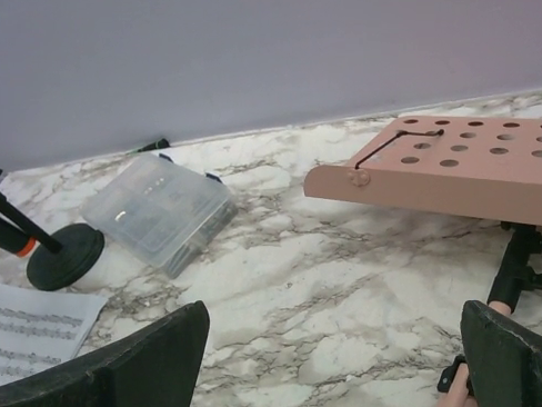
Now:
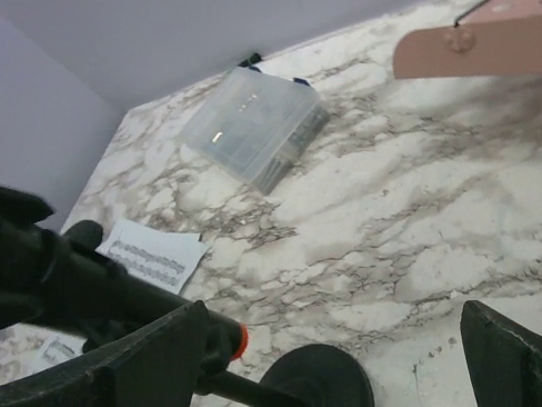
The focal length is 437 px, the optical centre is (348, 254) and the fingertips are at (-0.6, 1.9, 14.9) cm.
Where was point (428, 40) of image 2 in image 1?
[334, 174]
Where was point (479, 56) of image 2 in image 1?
[373, 191]
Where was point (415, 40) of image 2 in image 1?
[324, 172]
